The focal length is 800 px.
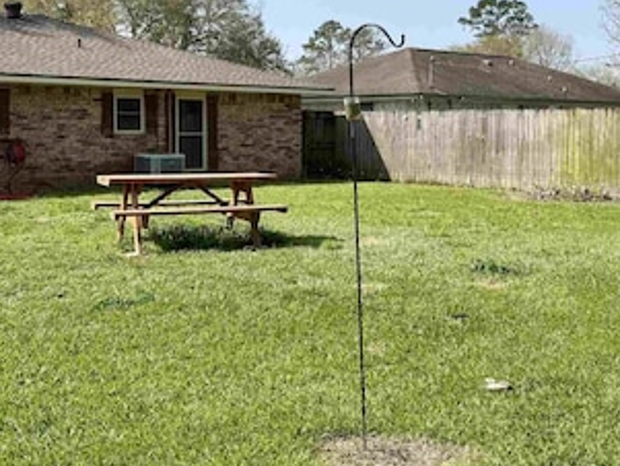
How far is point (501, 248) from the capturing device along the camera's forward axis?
878cm

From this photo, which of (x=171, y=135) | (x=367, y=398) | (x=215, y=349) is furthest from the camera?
(x=171, y=135)

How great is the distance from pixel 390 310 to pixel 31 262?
151 inches

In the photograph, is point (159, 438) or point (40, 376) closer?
point (159, 438)

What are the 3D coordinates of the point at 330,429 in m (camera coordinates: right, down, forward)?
(0.10, 0.89, 3.80)

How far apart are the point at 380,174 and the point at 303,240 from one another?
1082cm

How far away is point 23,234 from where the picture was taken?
997 cm

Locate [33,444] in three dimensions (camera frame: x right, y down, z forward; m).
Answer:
(-1.18, 0.90, 3.69)

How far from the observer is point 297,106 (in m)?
18.9

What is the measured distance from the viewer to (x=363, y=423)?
141 inches

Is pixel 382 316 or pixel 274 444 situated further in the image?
pixel 382 316

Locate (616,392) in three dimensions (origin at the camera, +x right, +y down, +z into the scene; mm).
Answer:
(1598, 825, 4160)

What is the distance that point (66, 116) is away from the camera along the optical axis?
15794mm

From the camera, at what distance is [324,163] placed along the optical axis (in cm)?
2068

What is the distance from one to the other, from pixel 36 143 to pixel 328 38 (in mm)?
40119

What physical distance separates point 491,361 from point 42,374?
99.5 inches

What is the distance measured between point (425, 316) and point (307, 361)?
1330mm

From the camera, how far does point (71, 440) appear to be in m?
3.72

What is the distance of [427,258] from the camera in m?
8.15

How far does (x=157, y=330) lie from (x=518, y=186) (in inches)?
500

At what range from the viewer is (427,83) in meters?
24.4

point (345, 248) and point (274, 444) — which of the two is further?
point (345, 248)

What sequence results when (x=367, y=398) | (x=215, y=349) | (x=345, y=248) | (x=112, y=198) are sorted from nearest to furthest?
(x=367, y=398), (x=215, y=349), (x=345, y=248), (x=112, y=198)
